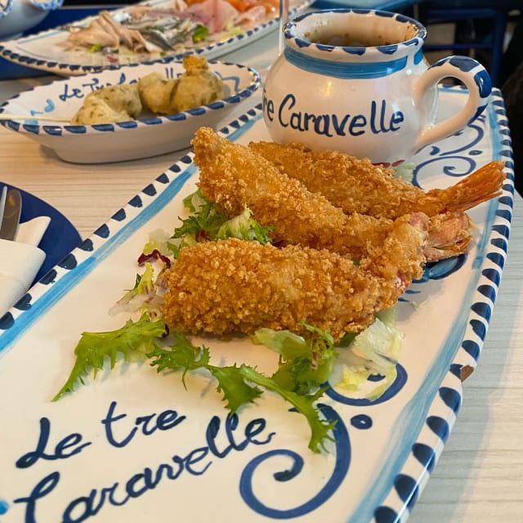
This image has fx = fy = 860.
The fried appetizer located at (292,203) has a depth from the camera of 38.6 centimetres.
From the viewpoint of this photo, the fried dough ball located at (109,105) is 50.7 centimetres away.
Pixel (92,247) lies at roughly 38.2 centimetres from the camera.
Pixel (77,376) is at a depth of 32.4 centimetres.
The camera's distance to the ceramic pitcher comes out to 40.6 centimetres.
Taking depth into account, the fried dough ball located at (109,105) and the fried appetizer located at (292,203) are 17.2 centimetres apart.
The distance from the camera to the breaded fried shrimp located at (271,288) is 34.3 centimetres.
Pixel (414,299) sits 36.1 centimetres from the camera.
